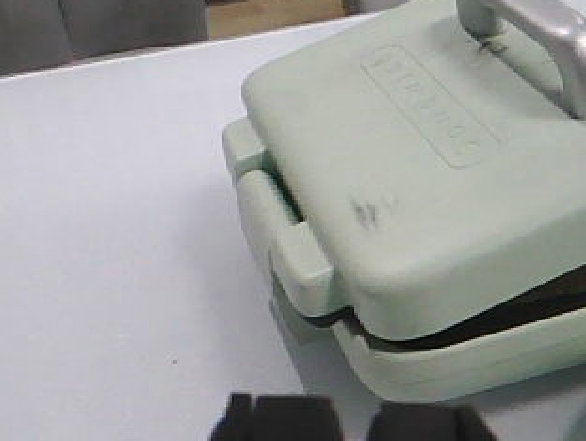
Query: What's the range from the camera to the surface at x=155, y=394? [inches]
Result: It's about 18.9 in away.
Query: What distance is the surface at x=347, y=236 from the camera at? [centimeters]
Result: Roughly 40.9 cm.
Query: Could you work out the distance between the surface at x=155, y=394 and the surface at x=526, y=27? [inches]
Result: My estimate is 10.3 in.
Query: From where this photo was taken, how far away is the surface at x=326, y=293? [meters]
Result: I'd say 0.410 m.
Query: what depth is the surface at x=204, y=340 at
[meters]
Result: The surface at x=204, y=340 sits about 0.516 m away.
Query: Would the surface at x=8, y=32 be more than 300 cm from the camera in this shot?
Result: No.
